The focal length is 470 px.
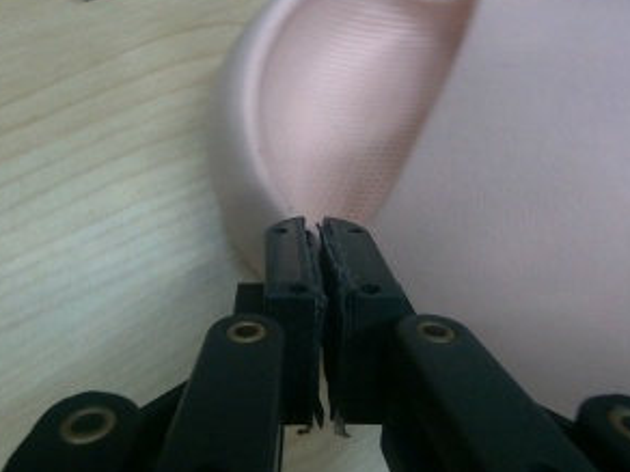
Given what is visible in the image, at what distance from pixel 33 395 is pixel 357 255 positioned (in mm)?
97

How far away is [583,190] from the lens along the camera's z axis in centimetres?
16.1

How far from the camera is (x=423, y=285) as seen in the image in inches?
5.62

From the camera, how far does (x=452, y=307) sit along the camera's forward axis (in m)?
0.139

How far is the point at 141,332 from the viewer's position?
0.424ft

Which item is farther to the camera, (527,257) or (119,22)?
(119,22)

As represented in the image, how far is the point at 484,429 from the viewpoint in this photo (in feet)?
0.181

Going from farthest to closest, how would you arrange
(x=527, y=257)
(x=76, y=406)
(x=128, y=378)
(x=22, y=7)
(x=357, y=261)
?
(x=22, y=7), (x=527, y=257), (x=128, y=378), (x=357, y=261), (x=76, y=406)

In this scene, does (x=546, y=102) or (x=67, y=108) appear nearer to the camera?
(x=67, y=108)

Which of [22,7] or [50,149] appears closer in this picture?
[50,149]

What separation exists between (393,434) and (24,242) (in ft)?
0.395

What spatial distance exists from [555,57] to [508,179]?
60 millimetres

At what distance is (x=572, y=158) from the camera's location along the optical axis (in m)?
0.168

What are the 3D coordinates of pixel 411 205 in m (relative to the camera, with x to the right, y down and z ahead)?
(0.031, -0.010, 0.155)

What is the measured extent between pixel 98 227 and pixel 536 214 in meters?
0.138

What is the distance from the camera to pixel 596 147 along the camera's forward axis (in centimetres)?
17.1

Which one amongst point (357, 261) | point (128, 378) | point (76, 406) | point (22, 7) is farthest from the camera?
point (22, 7)

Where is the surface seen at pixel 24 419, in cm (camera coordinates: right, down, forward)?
(-7.8, 4.9, 11.7)

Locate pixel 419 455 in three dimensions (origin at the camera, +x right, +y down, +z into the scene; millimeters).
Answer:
(15, 32, 70)

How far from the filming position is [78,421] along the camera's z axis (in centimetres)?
5.7

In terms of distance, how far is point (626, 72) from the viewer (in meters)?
0.185

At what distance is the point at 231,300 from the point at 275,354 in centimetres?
7.1

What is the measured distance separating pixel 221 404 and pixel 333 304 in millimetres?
35
